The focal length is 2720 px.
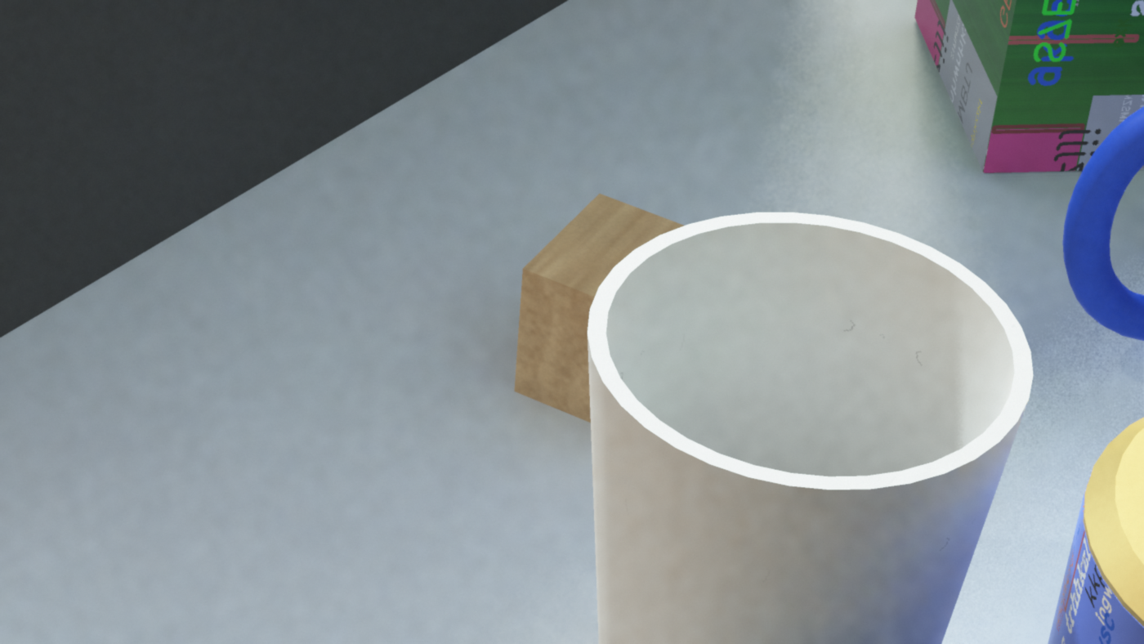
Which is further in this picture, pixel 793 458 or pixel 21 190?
pixel 21 190

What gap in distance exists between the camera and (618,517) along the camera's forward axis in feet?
1.460

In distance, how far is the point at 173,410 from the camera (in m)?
0.590

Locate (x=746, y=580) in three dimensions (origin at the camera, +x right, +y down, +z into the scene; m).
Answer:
(0.028, 0.041, 0.431)

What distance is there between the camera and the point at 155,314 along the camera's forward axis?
617 millimetres

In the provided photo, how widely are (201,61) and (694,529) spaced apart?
238 millimetres

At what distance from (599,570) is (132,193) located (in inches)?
7.95

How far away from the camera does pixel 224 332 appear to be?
613 millimetres

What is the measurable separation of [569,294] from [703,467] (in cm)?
16.5

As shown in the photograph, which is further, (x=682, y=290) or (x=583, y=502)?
(x=583, y=502)

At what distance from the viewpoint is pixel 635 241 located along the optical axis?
593 mm

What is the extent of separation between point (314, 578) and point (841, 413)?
125 millimetres

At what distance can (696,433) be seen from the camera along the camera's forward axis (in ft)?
1.603

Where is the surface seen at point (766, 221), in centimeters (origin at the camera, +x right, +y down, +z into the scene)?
(3.4, -1.7, 46.9)

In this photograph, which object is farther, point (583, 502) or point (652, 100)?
point (652, 100)

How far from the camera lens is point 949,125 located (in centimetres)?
70.1

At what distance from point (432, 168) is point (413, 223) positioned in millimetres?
24

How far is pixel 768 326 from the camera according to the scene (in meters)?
0.480

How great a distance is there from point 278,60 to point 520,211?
0.069 meters

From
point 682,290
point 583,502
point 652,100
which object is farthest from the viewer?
point 652,100

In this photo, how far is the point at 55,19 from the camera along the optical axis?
0.575 metres

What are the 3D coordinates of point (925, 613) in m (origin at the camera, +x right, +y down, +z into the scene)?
(0.058, 0.048, 0.446)

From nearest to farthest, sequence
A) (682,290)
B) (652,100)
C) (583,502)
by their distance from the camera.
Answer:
(682,290) < (583,502) < (652,100)
